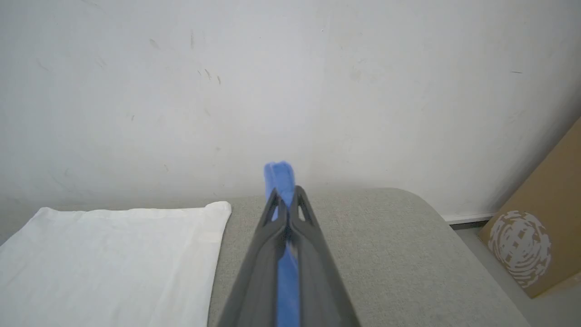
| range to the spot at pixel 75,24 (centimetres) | 32.5 |
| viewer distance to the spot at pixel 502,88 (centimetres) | 48.0 |
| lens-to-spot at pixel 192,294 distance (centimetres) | 27.3 |
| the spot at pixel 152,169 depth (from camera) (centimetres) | 51.1 |
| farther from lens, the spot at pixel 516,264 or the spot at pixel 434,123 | spot at pixel 516,264 |
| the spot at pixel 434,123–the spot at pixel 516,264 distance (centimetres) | 57.4 |
